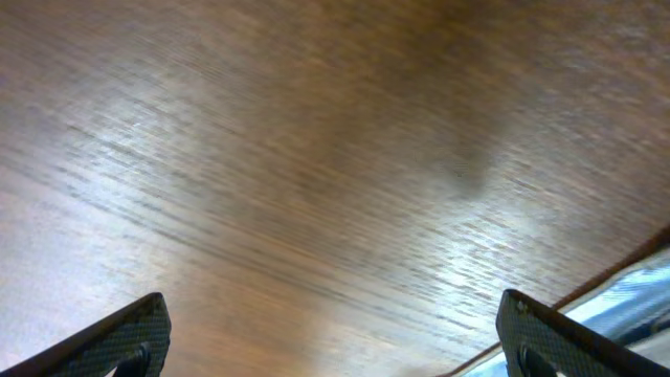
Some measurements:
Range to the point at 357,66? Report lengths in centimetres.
9 centimetres
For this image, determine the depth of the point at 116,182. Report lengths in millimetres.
124 millimetres
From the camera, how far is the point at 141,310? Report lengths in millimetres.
82 millimetres
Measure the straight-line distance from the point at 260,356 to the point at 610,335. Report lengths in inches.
6 inches
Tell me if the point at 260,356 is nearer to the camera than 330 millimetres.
yep
